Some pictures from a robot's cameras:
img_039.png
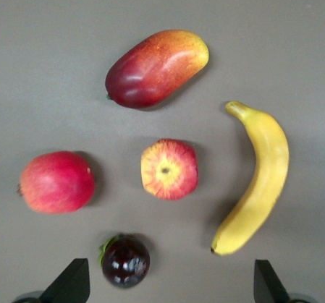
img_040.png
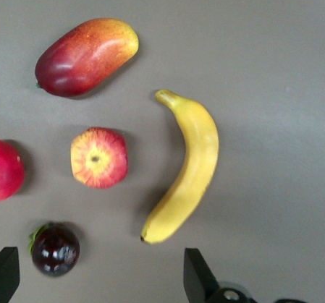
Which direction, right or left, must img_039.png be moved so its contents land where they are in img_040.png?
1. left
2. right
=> 1
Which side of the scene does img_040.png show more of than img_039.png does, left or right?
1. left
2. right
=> 2
